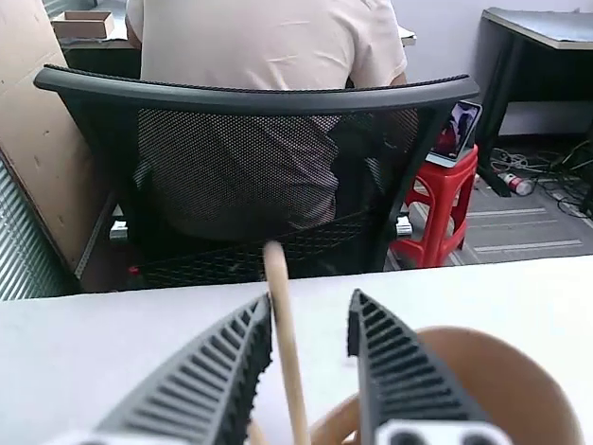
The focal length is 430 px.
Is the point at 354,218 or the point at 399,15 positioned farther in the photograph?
the point at 399,15

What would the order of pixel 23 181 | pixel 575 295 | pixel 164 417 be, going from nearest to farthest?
pixel 164 417
pixel 575 295
pixel 23 181

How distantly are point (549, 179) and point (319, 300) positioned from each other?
6.795ft

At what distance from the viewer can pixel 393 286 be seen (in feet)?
1.53

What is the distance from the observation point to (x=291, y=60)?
0.64m

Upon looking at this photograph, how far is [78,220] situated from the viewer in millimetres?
1116

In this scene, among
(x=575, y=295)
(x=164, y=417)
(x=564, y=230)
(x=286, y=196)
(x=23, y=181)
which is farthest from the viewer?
(x=564, y=230)

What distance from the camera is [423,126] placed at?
21.72 inches

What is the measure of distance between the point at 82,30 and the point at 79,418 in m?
1.20

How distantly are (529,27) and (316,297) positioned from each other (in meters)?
1.71

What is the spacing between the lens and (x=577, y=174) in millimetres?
2092

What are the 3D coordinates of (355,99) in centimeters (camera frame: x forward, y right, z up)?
(48.1, 6.6, 13.8)

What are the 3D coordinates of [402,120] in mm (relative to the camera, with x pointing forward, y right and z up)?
(535, 132, 127)

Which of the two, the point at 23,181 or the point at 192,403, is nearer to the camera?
the point at 192,403

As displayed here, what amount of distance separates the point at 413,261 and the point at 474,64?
1154 mm

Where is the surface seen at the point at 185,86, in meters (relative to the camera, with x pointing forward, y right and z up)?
(0.448, -0.116, 0.142)

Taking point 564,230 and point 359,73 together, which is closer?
point 359,73

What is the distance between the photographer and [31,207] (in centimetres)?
94.8

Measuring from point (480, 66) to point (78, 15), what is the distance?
1732 mm

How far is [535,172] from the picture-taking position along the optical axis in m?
2.13

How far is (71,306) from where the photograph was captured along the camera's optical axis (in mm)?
429

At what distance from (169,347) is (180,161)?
24.8 cm

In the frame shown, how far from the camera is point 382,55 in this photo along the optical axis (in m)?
0.70
